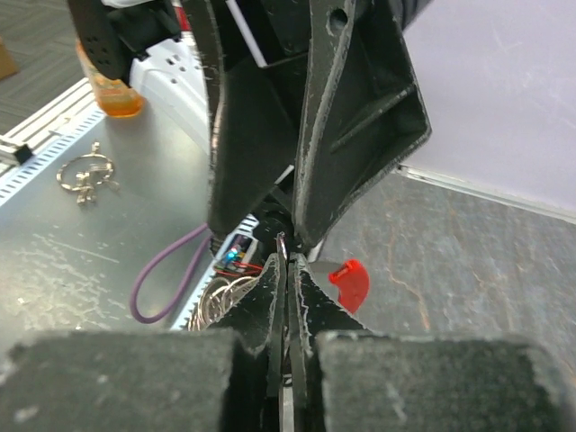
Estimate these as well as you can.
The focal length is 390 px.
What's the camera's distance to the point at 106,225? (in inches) 22.0 in
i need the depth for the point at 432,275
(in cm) 52.5 cm
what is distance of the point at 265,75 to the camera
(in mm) 194 mm
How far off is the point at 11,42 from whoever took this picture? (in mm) 2438 mm
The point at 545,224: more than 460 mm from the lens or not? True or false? true
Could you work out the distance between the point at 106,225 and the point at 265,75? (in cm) 44.9 cm
